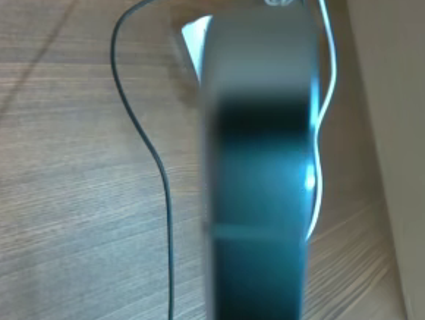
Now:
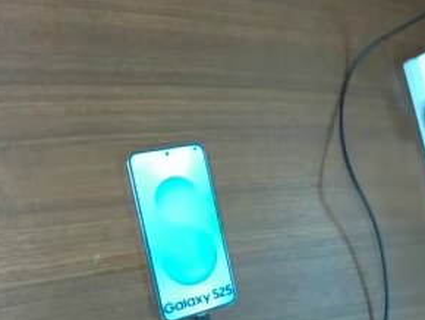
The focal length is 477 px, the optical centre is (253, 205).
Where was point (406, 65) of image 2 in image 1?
[185, 29]
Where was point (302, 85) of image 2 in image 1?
[72, 55]
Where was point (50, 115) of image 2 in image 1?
out of view
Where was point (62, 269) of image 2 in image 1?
out of view
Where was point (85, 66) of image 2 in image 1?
out of view
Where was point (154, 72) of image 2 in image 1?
out of view
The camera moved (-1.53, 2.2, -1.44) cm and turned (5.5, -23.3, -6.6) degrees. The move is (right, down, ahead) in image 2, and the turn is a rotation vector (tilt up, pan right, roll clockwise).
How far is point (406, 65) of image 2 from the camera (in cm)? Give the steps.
In image 1: (185, 29)
Lens distortion: small
Without the rotation = (185, 29) rotated by (-5.5, 23.3, 6.6) degrees = (400, 80)
Parallax in y = 80 - 65 = 15 px
Pixels from centre = 80 - 205 = -125 px
Depth = (focal length * move down - pixels from centre * move ahead) / parallax = (477 * 2.2 - (-125) * (-1.44)) / 15 = (1049.4 - 180) / 15 = 869.4 / 15 = 58.0 cm
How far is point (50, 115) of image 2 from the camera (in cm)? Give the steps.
In image 1: out of view, so can't triangulate
Depth: about 38.2 cm
